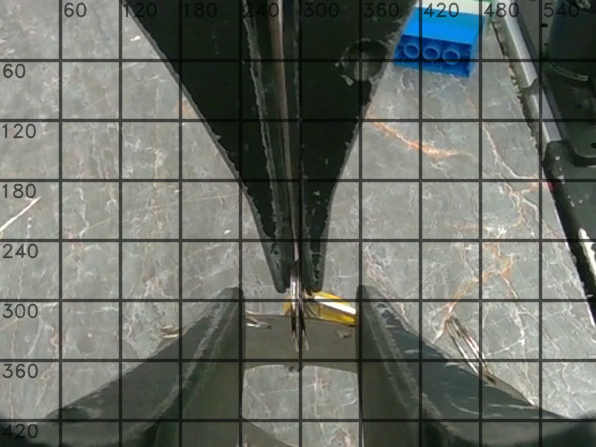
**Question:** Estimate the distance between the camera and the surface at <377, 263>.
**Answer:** 36.6 cm

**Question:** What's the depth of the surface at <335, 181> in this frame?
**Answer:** 12.3 cm

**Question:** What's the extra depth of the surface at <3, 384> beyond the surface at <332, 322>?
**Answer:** 19.0 cm

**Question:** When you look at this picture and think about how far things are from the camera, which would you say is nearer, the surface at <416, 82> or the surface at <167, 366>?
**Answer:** the surface at <167, 366>

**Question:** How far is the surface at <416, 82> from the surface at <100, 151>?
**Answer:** 25.8 cm

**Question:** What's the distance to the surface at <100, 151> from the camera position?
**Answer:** 46.6 cm

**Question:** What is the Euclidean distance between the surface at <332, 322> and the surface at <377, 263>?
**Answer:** 21.1 cm

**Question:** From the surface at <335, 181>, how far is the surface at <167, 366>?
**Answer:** 5.2 cm

